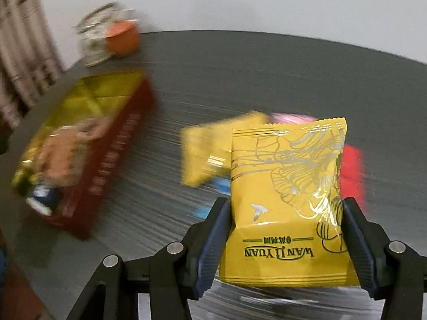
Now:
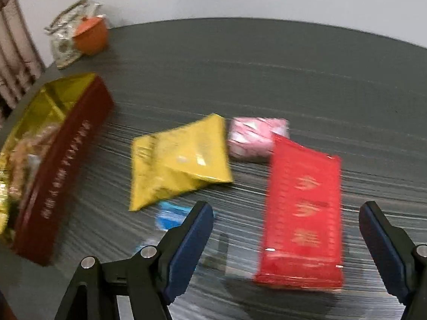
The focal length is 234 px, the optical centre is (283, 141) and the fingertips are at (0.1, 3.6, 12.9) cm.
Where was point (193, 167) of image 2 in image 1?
[245, 149]
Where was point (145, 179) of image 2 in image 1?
[201, 158]
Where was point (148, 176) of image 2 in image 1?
[203, 156]
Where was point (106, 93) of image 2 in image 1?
[150, 89]
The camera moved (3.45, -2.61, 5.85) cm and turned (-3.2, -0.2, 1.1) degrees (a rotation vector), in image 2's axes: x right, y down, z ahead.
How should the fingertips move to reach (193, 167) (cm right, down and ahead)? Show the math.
In image 1: (245, 149)
Lens distortion: too large to triangulate
Depth ≈ 18.0 cm
Right of the camera ≈ -7.3 cm
Down from the camera ≈ 2.1 cm
From the fingertips = (right, down, depth) - fingertips = (-7.3, 2.1, 18.0) - (0.1, 3.6, 12.9) = (-7.4, -1.5, 5.1) cm
Would closing now pinch that exact spot? no
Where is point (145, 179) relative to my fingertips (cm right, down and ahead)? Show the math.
In image 1: (201, 158)
Lens distortion: too large to triangulate
Depth ≈ 17.7 cm
Right of the camera ≈ -12.1 cm
Down from the camera ≈ 3.3 cm
From the fingertips = (right, down, depth) - fingertips = (-12.1, 3.3, 17.7) - (0.1, 3.6, 12.9) = (-12.2, -0.3, 4.8) cm
Would closing now pinch that exact spot? no
